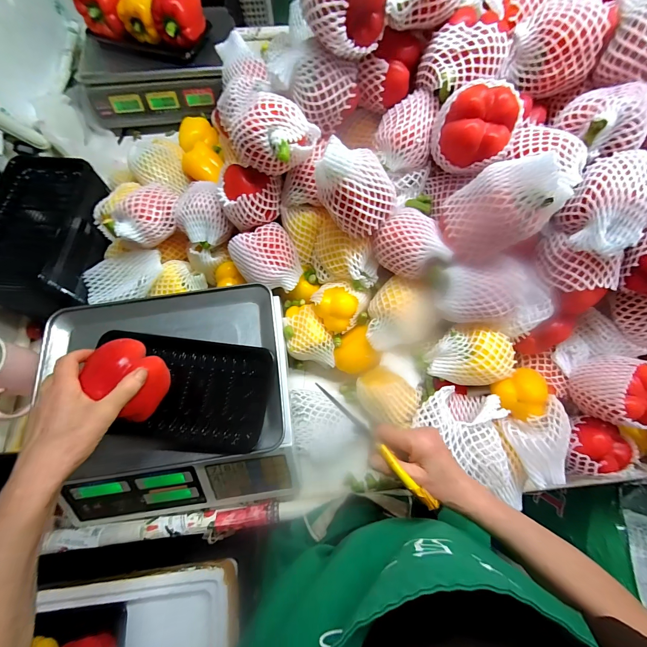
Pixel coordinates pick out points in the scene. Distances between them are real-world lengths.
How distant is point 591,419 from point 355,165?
48.3 cm

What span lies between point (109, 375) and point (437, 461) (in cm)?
36.6

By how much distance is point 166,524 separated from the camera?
433 mm

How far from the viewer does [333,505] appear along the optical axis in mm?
401

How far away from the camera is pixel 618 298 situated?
1.412 feet

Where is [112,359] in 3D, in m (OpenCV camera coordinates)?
(-0.242, 0.041, 0.347)

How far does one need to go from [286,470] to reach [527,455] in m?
0.323

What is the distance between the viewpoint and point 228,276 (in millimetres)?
511

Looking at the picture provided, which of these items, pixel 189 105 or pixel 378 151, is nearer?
pixel 378 151

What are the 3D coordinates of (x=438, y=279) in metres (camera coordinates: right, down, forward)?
(0.153, -0.059, 0.401)

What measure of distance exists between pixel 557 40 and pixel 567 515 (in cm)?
75.2

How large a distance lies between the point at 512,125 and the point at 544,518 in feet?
2.311

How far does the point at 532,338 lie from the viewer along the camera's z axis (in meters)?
0.440

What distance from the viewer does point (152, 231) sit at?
47.6cm

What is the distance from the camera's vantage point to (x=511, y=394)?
0.407m

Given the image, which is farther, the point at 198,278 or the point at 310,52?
the point at 198,278

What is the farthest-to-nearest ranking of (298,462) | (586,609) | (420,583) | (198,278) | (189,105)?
(189,105) > (198,278) > (298,462) > (586,609) > (420,583)

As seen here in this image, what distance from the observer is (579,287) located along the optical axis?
37.6cm

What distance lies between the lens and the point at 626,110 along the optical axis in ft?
1.099

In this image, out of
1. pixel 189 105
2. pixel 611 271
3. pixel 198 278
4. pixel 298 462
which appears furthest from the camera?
pixel 189 105

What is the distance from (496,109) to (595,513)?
2.188 feet

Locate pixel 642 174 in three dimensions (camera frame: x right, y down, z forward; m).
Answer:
(0.347, -0.162, 0.325)
